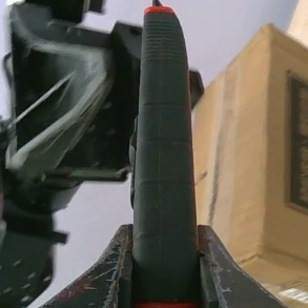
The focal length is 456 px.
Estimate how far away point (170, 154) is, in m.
0.131
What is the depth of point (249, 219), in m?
0.364
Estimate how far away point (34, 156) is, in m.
0.219
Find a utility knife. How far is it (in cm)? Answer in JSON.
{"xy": [163, 117], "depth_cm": 14.1}
